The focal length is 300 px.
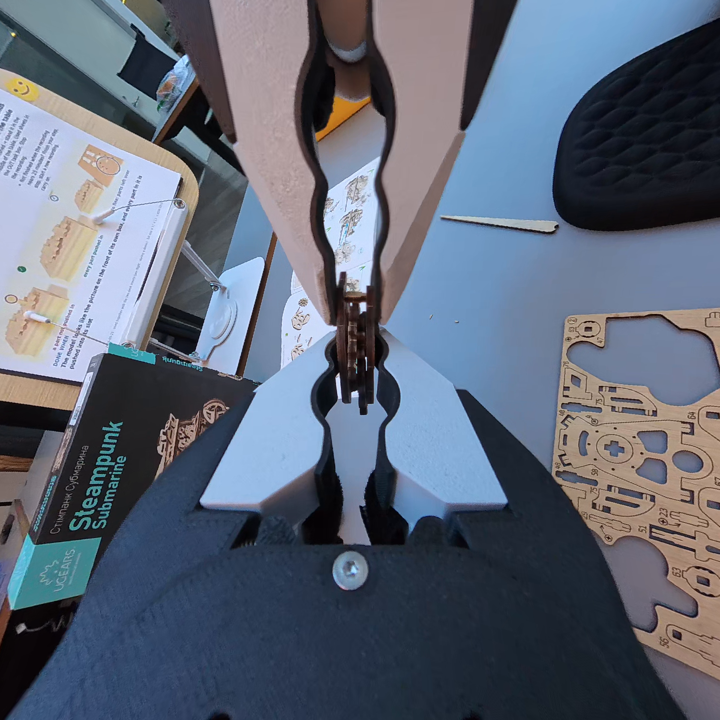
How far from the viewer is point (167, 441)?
0.29 meters

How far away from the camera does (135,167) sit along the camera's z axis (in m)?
0.37

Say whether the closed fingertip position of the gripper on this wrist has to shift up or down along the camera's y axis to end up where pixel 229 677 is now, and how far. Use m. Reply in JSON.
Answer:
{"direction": "down", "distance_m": 0.056}

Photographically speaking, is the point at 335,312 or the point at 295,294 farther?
the point at 295,294

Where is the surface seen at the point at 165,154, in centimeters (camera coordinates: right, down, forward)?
(-25.4, -26.8, 39.5)

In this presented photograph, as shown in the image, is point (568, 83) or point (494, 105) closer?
point (568, 83)

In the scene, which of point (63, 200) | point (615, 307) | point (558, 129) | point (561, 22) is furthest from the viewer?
point (63, 200)

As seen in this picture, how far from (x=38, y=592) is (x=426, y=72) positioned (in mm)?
376

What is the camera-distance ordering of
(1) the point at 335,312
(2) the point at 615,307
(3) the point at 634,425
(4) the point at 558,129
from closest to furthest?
(1) the point at 335,312, (3) the point at 634,425, (2) the point at 615,307, (4) the point at 558,129

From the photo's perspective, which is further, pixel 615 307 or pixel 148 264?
pixel 148 264

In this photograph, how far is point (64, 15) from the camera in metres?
3.16

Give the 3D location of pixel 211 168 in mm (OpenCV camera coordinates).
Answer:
(-1902, -2455, 3875)

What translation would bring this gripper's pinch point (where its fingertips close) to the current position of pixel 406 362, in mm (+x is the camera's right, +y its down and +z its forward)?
(17, 15, -44)

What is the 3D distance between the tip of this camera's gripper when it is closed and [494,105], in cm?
29.7

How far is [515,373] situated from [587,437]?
0.06 metres

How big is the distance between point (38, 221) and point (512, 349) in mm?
486

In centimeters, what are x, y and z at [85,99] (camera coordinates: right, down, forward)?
(-301.9, -286.2, 332.4)

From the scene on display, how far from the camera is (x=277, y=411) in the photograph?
88 mm

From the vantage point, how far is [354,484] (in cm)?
26.6

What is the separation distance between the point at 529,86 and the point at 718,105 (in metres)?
0.15

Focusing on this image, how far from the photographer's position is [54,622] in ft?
3.78

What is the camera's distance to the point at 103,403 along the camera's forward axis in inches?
10.10

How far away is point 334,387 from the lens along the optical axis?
10.8 cm

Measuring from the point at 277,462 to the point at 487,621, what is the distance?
5.0 centimetres

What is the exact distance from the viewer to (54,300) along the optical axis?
12.73 inches

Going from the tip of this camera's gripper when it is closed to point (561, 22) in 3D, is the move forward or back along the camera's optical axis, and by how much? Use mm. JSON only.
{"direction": "forward", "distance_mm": 115}

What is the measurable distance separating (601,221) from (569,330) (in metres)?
0.07
